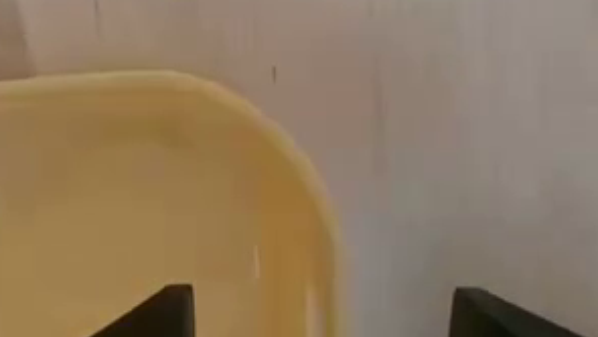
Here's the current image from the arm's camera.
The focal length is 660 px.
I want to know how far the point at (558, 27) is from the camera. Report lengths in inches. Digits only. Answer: 7.3
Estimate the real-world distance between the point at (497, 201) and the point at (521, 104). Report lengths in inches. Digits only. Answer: 1.1
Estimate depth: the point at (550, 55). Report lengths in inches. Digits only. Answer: 7.4
